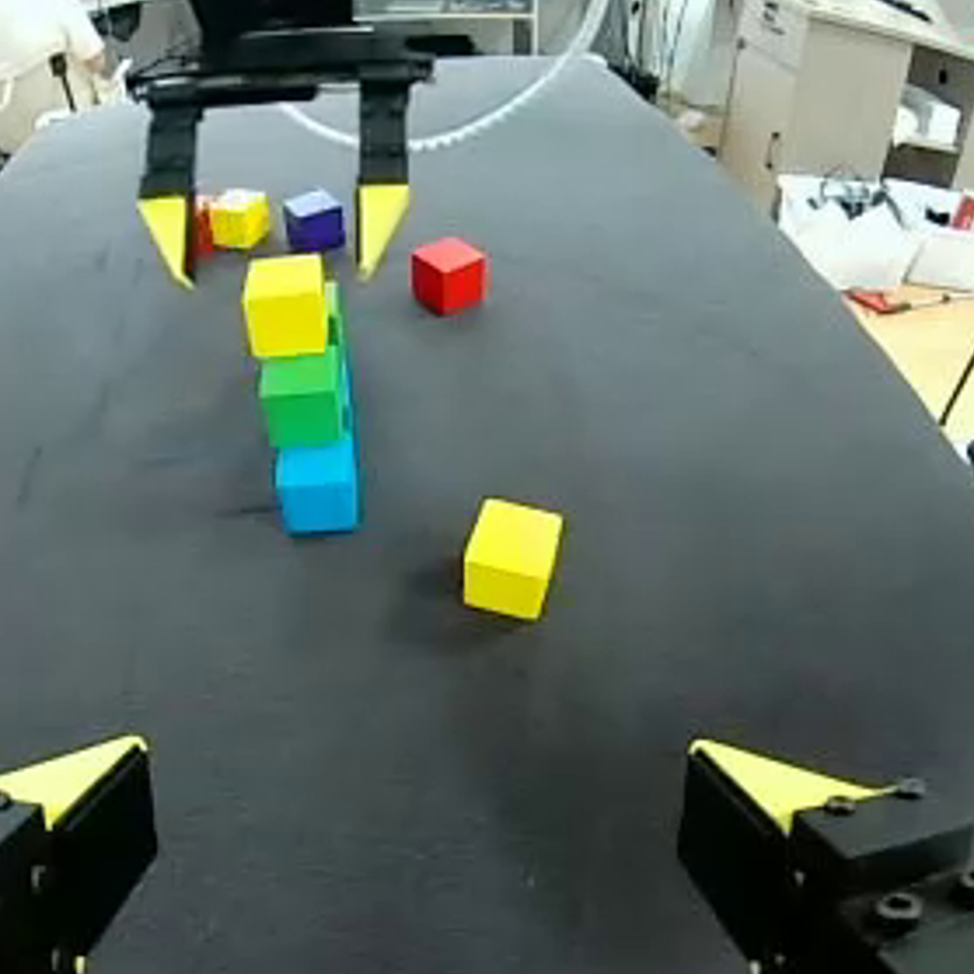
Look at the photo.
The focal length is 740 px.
<question>If the yellow cube at (514, 539) is handed over to where the green cube at (298, 389) sits, which way does it travel in the image, right or left?</question>
<answer>left</answer>
<question>When painting this scene from back to front, would the green cube at (298, 389) be painted after the purple cube at (315, 214)?</question>
<answer>yes</answer>
<question>If the arm picks up objects in order from the right of the image to the left, which does it grab first, the green cube at (298, 389) or the yellow cube at (514, 539)?</question>
<answer>the yellow cube</answer>
